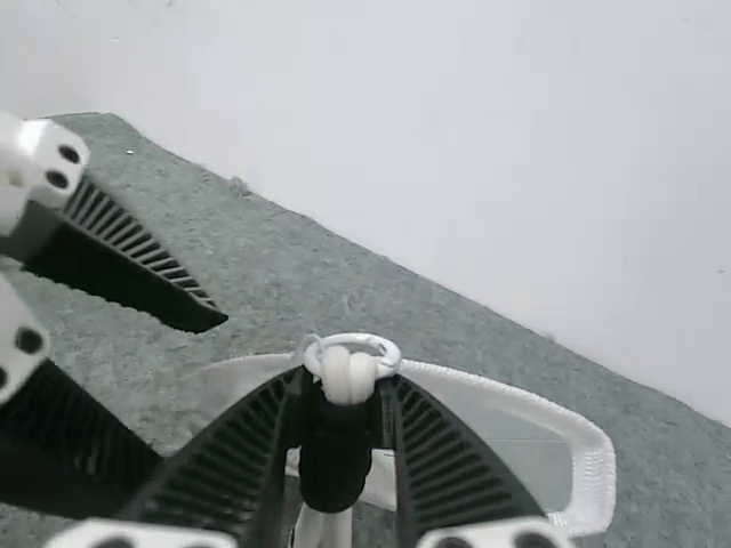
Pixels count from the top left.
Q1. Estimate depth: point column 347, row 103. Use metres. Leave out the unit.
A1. 0.534

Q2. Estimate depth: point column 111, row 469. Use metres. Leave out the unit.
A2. 0.130

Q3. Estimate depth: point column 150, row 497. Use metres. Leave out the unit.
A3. 0.081

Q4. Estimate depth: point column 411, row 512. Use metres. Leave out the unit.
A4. 0.083

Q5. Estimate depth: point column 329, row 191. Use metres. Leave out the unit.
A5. 0.583

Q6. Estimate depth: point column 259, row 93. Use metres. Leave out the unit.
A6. 0.579

